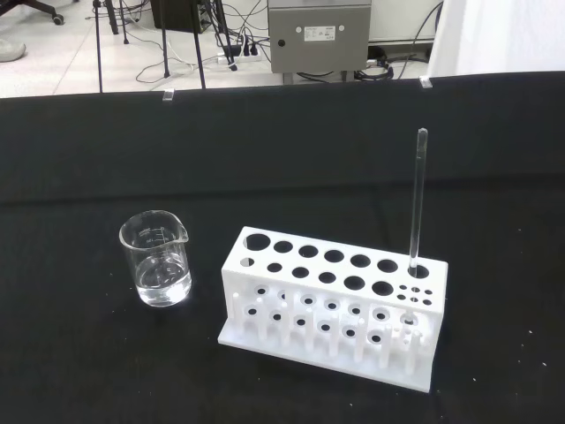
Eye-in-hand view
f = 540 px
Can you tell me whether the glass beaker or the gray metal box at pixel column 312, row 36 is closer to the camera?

The glass beaker.

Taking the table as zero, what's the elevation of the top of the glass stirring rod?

24.6 centimeters.

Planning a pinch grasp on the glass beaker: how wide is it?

6.0 centimeters.

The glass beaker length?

11.5 centimeters.

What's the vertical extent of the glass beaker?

9.6 centimeters.

